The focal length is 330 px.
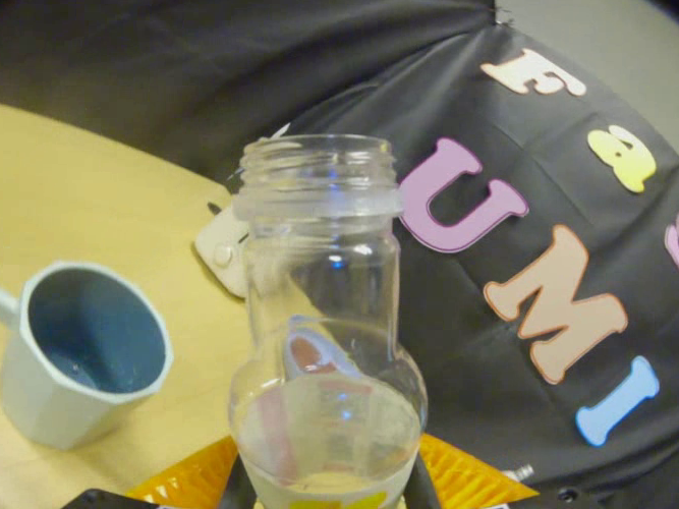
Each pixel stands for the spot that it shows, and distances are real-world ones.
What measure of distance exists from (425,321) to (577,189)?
0.602m

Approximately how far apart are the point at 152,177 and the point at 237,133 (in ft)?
1.348

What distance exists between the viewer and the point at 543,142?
2.591ft

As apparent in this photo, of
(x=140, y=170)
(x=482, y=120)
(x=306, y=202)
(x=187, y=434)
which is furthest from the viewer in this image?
(x=482, y=120)

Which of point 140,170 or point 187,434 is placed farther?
point 140,170

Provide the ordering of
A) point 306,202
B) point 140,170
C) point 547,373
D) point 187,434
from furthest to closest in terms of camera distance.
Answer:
point 547,373 > point 140,170 > point 187,434 > point 306,202

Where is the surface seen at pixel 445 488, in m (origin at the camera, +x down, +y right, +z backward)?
(0.084, 0.035, -0.077)

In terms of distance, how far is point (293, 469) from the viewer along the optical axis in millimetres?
72

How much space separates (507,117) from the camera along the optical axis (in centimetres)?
84.0

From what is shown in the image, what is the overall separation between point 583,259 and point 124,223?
94.9 cm

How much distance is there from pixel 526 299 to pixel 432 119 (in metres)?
0.642

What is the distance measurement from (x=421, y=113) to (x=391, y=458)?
1.041 m

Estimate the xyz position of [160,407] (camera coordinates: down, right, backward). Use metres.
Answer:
(0.134, -0.145, -0.211)

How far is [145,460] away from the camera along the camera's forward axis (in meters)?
0.154

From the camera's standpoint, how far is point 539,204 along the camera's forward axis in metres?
0.754

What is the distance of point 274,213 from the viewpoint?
7.6 centimetres

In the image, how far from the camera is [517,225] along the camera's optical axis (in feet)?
2.481

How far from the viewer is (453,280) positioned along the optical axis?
0.771 metres

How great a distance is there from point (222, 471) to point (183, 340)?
0.250 meters

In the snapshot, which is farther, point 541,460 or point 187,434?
point 541,460

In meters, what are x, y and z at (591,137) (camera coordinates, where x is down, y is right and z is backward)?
(-0.456, 0.767, -0.747)

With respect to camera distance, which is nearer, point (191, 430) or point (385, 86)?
point (191, 430)

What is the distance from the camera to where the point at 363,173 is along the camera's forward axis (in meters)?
0.077
